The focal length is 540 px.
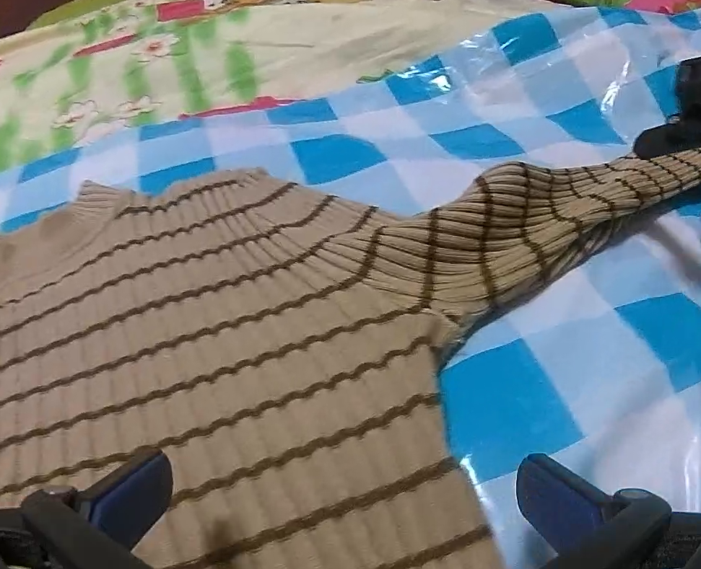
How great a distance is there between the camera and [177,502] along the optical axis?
17.8 cm

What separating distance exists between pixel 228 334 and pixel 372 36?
356mm

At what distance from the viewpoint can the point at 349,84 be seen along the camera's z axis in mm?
478

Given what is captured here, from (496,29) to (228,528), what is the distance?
45.8cm

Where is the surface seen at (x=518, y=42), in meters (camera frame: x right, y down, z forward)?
(0.153, -0.225, 0.443)

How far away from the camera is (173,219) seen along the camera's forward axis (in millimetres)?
309

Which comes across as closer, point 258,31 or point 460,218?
point 460,218

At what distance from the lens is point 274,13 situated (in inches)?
19.57

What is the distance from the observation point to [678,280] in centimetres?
26.3

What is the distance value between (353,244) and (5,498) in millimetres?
203

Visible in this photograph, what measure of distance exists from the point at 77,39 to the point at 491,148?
750 millimetres

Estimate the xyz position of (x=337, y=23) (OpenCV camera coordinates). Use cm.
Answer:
(-1.2, -25.5, 48.0)

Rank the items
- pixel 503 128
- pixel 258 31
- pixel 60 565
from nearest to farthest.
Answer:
pixel 60 565
pixel 503 128
pixel 258 31

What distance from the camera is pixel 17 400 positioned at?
21.8cm

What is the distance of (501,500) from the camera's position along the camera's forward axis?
0.598ft

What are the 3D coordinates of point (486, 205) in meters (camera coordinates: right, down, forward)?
(0.069, -0.041, 0.266)

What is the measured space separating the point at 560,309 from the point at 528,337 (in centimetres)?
2.7

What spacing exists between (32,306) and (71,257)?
0.138 ft

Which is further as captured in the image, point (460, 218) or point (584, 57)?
point (584, 57)

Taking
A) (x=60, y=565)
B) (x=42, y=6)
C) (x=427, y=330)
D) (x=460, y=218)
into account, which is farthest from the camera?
(x=42, y=6)

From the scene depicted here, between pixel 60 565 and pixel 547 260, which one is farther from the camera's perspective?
pixel 547 260

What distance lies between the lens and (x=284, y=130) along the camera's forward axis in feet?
1.343

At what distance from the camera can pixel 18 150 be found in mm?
431
